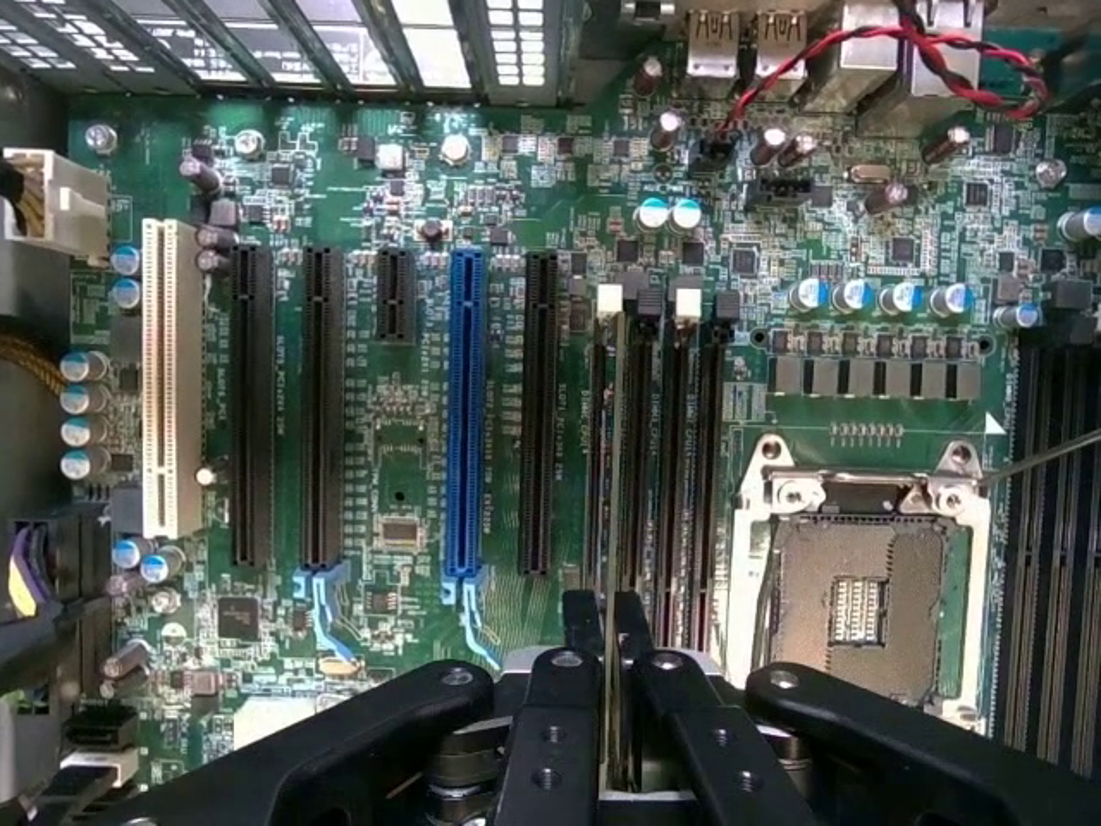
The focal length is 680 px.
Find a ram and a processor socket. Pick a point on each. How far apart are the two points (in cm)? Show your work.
Ram: pixel (606, 518), depth ~ 19.6 cm
Processor socket: pixel (855, 594), depth ~ 19.8 cm
Gap in the image plane ~ 7.7 cm
Depth gap = 19.8 - 19.6 = 0.2 cm
Distance = sqrt(gap in the image plane**2 + depth gap**2) = sqrt(7.7**2 + 0.2**2) = 7.7 cm
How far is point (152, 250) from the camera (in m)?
0.178
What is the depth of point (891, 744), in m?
0.087
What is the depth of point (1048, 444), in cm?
19.6
